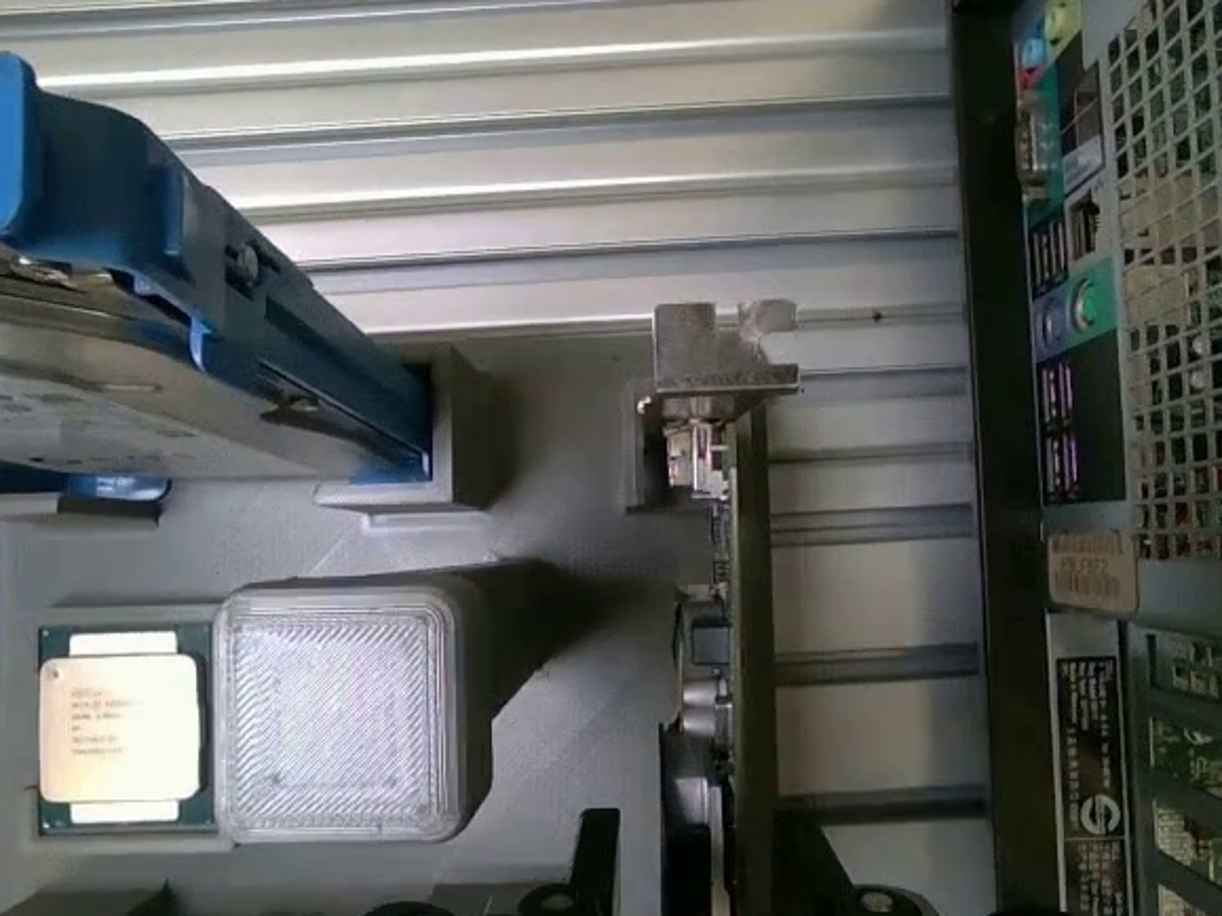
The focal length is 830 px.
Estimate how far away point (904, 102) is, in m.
0.241
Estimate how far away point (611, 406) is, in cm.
23.3
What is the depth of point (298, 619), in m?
0.090
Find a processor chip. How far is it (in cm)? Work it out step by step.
Position in the image: (121, 739)
Edge pixels: (41, 729), (199, 729)
Apparent size = 199 - 41 = 158 px
Physical size ≈ 4.2 cm
Depth = focal length * physical size / apparent size = 830 * 4.2 / 158 = 22.1 cm
